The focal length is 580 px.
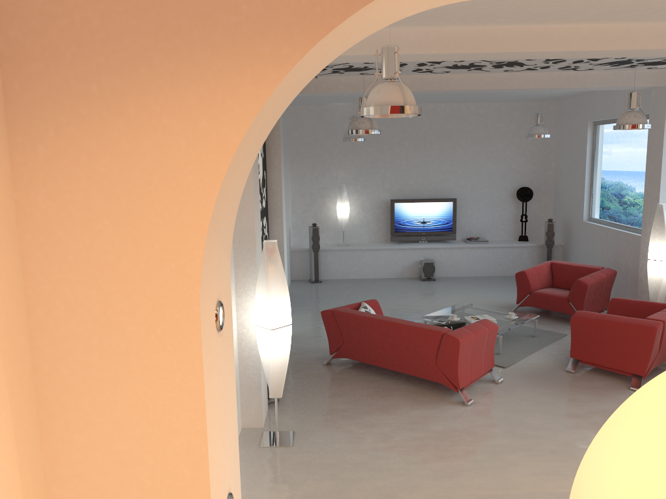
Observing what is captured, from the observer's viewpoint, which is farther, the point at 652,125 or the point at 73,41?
the point at 652,125

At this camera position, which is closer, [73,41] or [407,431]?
[73,41]

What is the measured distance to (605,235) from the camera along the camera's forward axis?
9.79m

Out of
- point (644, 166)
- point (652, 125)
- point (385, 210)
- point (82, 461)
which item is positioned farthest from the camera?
point (385, 210)

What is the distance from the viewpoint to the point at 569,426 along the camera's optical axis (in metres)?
5.25

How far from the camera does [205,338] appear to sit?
1.73 m

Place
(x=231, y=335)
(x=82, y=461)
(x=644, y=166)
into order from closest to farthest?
1. (x=82, y=461)
2. (x=231, y=335)
3. (x=644, y=166)

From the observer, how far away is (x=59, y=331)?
5.47 ft

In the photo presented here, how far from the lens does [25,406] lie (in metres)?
1.64

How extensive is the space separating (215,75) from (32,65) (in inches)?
19.3

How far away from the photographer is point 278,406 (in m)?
5.79

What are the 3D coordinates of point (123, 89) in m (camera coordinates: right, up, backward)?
(-0.57, 0.43, -1.56)

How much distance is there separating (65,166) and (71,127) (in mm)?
110

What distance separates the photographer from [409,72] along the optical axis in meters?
7.29

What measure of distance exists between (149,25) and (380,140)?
10604mm

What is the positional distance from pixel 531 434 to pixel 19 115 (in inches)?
190

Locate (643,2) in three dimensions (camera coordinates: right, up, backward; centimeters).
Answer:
(220, 175, -408)

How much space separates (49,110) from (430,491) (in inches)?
149

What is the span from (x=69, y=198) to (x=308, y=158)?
1050 cm

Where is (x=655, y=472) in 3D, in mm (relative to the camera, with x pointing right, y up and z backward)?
(1062, -732, -1896)

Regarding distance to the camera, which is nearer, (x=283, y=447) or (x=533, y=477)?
(x=533, y=477)

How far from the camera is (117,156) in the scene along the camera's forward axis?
1.59 metres

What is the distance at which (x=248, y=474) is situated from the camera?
4.55 m
